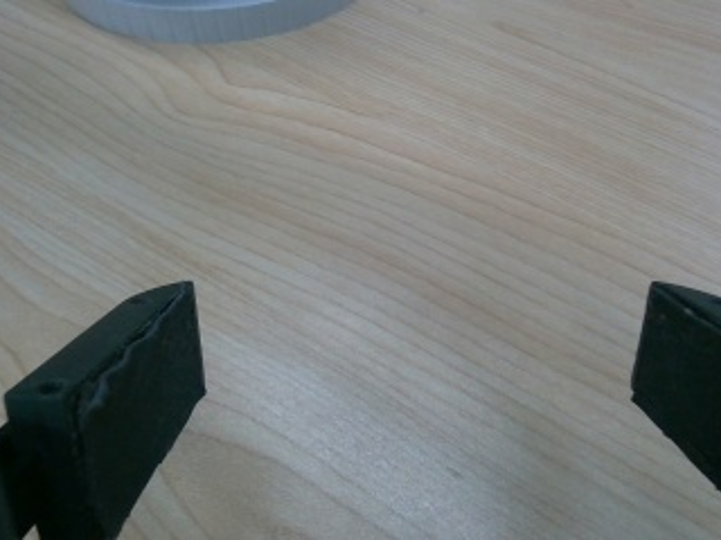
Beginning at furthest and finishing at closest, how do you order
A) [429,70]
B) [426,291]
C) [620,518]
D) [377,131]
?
[429,70] → [377,131] → [426,291] → [620,518]

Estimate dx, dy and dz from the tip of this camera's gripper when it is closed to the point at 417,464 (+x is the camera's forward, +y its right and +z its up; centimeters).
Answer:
(0.5, 0.2, -4.1)

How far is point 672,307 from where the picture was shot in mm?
79

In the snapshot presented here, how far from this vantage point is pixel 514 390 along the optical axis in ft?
0.419

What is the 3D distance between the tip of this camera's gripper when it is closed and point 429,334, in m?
0.029

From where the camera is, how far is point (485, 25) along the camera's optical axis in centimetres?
22.7

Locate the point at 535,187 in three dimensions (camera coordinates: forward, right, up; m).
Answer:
(0.169, 0.061, 0.029)

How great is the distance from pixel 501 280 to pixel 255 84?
0.128m

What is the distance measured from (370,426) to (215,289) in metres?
0.061

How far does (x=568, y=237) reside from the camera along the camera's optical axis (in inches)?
6.16

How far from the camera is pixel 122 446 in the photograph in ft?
0.214

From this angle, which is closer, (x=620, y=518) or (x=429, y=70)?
(x=620, y=518)

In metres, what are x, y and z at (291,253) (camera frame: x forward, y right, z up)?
(0.153, -0.021, 0.005)

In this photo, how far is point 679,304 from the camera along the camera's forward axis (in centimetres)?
7.8

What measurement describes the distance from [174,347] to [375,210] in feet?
0.315

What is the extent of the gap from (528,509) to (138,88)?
202 millimetres

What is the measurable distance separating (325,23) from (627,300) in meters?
0.178

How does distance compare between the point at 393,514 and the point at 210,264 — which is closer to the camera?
the point at 393,514

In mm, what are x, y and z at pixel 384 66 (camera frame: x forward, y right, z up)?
(208, 10, 87)

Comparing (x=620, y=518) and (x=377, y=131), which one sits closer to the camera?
(x=620, y=518)

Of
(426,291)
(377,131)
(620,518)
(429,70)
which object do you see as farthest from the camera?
(429,70)

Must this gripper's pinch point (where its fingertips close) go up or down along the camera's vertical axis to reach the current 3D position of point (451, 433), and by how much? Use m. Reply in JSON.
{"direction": "down", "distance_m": 0.034}

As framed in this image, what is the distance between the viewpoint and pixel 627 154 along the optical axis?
179 millimetres

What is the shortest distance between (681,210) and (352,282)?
0.116m

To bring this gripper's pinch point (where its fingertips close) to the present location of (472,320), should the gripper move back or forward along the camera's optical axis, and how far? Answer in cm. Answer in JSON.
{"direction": "forward", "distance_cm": 2.8}

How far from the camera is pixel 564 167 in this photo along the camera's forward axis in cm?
17.5

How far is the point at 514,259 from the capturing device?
0.152 m
